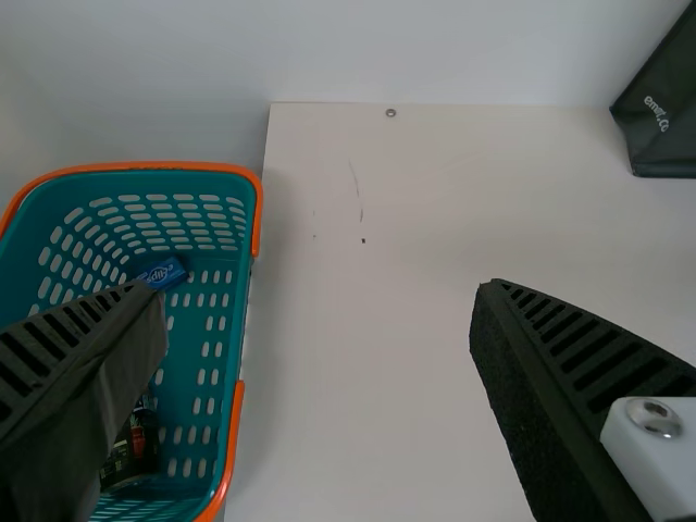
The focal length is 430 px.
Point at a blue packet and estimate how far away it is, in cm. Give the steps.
Location: (163, 274)
Edges: (155, 263), (168, 288)
Apparent size = √((168 - 155)² + (288 - 263)²) = 28 px
Real size ≈ 4.2 cm
Distance = focal length × real size / apparent size = 430 × 4.2 / 28 = 64.5 cm
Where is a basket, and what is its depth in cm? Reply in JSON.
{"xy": [81, 228], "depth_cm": 52.7}
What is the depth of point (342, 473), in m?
0.39
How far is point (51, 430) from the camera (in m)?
0.07
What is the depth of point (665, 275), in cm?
48.4
